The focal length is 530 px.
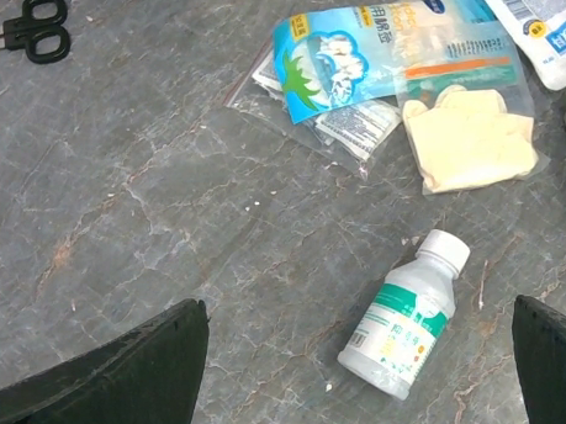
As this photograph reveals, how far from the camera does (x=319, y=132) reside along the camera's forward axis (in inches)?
14.85

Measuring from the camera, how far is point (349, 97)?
372 mm

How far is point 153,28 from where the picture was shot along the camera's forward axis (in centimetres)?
43.8

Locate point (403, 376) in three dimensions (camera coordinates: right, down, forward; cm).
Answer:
(6.7, 9.1, 28.3)

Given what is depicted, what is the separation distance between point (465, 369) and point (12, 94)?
38.0 cm

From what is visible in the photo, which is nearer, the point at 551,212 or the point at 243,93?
the point at 551,212

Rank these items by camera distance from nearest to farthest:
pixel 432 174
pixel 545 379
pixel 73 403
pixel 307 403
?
pixel 73 403, pixel 545 379, pixel 307 403, pixel 432 174

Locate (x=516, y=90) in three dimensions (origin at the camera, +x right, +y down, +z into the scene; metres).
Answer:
(0.167, -0.088, 0.366)

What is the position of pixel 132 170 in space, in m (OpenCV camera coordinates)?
(-0.103, -0.028, 0.397)

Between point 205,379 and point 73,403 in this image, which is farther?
point 205,379

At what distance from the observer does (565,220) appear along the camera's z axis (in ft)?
1.11

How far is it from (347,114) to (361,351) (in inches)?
6.76

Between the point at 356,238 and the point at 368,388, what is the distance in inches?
3.87

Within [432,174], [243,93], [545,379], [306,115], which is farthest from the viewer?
[243,93]

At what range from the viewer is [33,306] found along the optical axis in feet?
1.22

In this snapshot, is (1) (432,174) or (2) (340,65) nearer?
(1) (432,174)

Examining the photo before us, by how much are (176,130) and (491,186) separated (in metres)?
0.23

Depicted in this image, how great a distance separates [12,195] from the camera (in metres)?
0.40

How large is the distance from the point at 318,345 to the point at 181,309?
0.696 ft

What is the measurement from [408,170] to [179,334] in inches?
10.65

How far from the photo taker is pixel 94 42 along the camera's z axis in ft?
1.45

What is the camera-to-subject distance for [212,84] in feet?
1.36

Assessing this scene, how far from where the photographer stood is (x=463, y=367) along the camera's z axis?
316 mm
